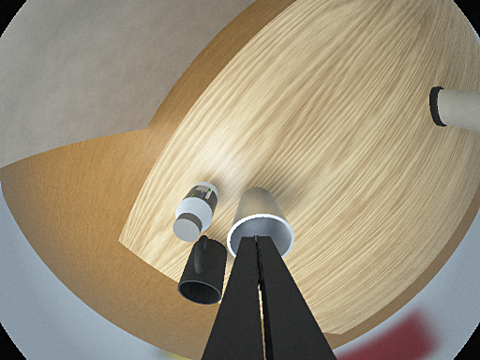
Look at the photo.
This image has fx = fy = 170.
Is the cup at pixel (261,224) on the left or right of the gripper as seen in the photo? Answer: right
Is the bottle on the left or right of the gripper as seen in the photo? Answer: left
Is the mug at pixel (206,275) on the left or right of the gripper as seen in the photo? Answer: left
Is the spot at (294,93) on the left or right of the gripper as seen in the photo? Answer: right
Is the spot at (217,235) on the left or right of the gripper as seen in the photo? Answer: left
